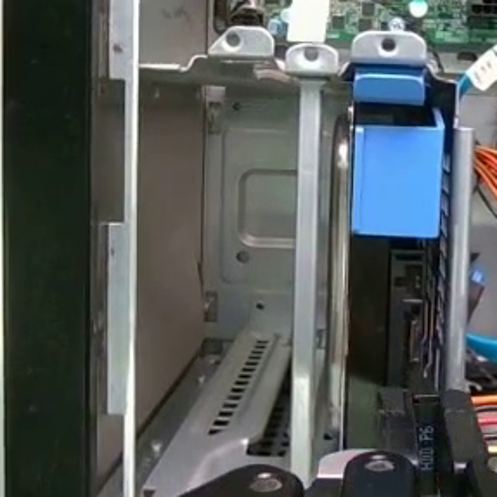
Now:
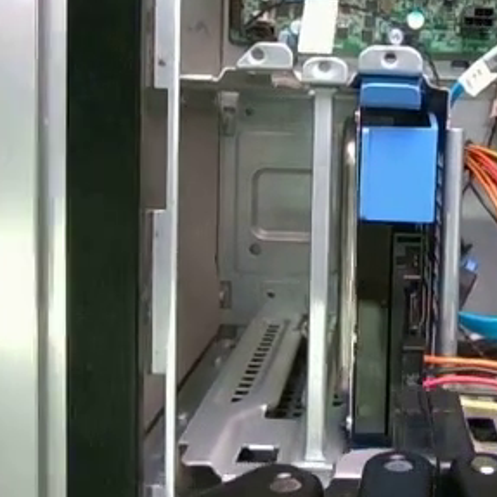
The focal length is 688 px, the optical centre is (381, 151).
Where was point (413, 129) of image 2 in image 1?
[415, 127]
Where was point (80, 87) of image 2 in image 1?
[19, 77]
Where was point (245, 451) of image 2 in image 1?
hidden
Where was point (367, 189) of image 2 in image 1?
[361, 196]
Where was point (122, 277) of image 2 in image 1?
[69, 303]
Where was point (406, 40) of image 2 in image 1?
[407, 29]
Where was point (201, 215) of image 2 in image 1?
[182, 221]
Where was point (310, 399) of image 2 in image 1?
[294, 440]
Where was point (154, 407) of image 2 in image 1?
[111, 453]
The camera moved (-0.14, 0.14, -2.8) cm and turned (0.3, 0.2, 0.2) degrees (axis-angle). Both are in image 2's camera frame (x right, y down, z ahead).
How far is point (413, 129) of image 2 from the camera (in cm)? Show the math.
In image 1: (415, 127)
Lens distortion: small
Corrected for the turn = (415, 127) rotated by (-0.3, -0.2, -0.2) degrees = (413, 130)
Disparity in y = 130 - 129 = 1 px, too small to triangulate
Estimated depth ~ 19.1 cm
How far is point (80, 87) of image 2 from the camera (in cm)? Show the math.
In image 1: (19, 77)
Lens distortion: small
Corrected for the turn = (19, 77) rotated by (-0.3, -0.2, -0.2) degrees = (16, 82)
Disparity in x = 16 - 80 = -64 px
Pixels from centre = 16 - 381 = -365 px
Depth = (focal length * move right - pixels from centre * move ahead) / disparity = (688 * (-0.14) - (-365) * (-2.8)) / (-64) = (-96.32 - 1022) / (-64) = -1118.32 / (-64) = 17.5 cm
